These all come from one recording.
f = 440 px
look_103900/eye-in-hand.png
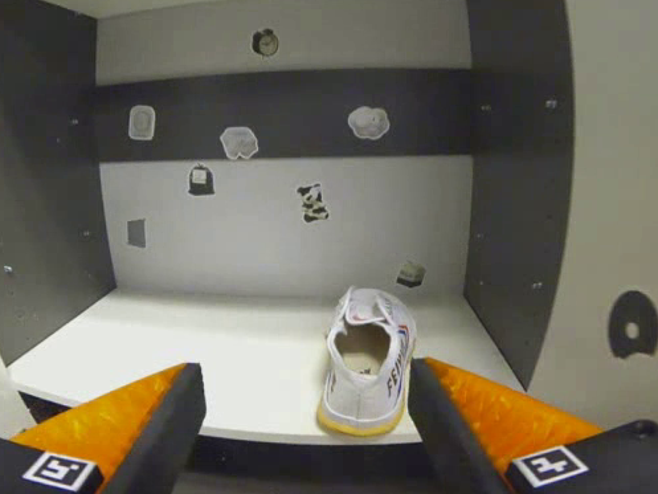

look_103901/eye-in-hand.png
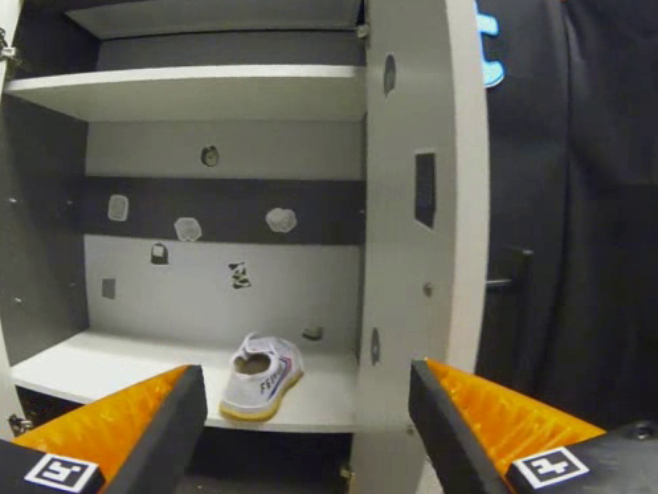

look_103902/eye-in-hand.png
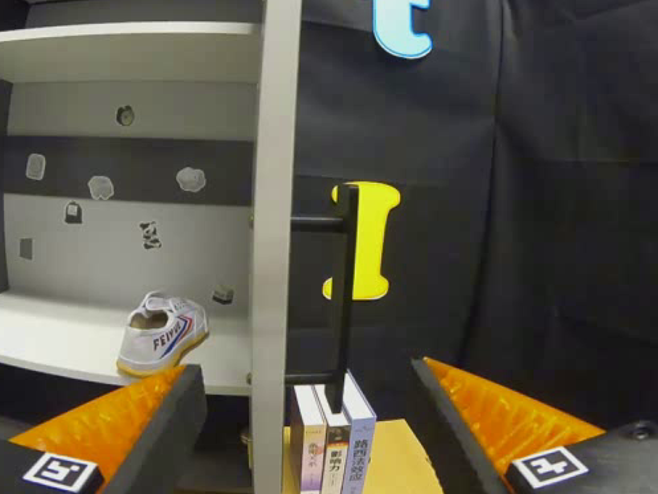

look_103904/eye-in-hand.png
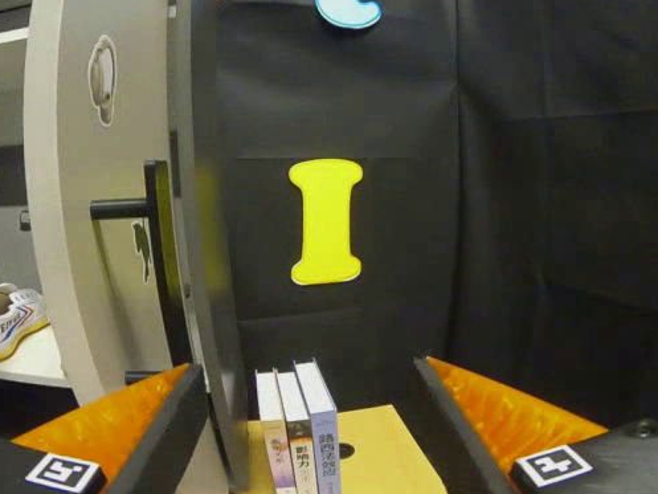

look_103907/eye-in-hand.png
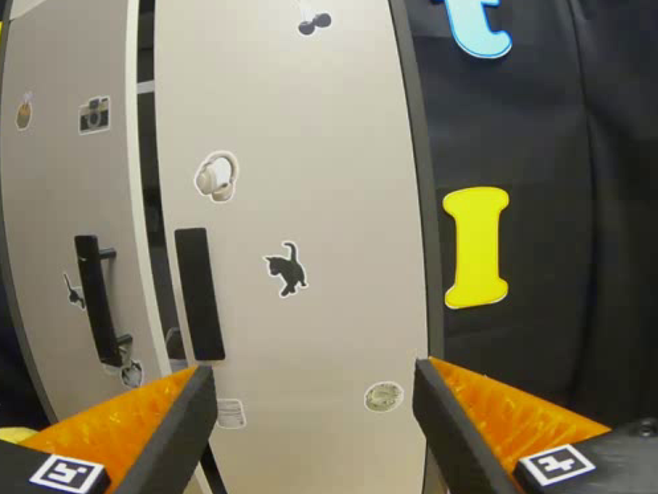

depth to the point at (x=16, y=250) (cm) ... 43
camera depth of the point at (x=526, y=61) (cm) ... 92
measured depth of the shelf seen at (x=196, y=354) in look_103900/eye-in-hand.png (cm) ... 43
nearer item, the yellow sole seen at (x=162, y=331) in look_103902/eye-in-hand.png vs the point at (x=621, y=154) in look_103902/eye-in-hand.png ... yellow sole seen at (x=162, y=331) in look_103902/eye-in-hand.png
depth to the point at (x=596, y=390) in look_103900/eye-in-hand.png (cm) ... 24
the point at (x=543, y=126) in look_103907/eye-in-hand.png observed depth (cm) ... 95
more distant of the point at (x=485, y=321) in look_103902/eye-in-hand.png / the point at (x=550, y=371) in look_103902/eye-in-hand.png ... point at (x=485, y=321) in look_103902/eye-in-hand.png
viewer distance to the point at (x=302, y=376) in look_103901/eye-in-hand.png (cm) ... 61
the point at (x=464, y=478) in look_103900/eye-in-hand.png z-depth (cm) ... 9
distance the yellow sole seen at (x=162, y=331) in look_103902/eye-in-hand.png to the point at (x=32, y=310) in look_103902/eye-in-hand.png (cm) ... 31
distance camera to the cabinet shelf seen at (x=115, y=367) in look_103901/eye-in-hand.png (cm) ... 57
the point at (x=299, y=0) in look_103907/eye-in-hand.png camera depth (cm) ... 39
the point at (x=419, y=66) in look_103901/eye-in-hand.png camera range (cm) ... 22
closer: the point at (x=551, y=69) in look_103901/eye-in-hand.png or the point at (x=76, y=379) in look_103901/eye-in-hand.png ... point at (x=76, y=379) in look_103901/eye-in-hand.png
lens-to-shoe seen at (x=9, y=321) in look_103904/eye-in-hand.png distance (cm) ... 46
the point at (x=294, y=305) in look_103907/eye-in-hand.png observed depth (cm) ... 44
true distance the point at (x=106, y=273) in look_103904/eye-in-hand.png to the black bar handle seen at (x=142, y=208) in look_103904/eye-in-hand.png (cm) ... 5
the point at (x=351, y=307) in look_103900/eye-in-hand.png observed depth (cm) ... 40
